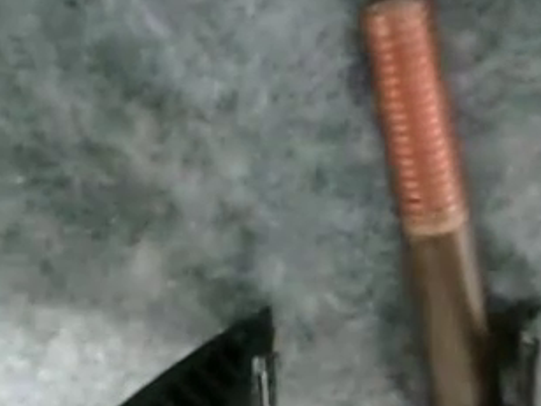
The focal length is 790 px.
The copper bolt @ (429, 239) is how far from point (503, 261), in centimetres? Answer in a sentence. Answer: My estimate is 1.5 cm.
Distance of point (503, 261) from the lens, in centimetres? Tell me briefly. Answer: 11.0 cm from the camera.
Estimate how far from the lens the copper bolt @ (429, 239) is. [centimetres] Answer in a sentence. Answer: It's 10.3 cm away.
